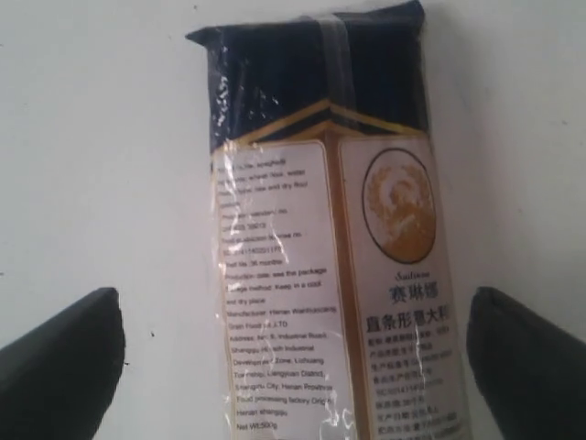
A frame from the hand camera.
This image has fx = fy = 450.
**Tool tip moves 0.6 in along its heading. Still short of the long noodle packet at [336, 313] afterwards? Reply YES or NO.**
YES

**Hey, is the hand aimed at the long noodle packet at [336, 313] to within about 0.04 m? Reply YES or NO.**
YES

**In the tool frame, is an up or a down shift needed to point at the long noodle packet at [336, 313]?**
down

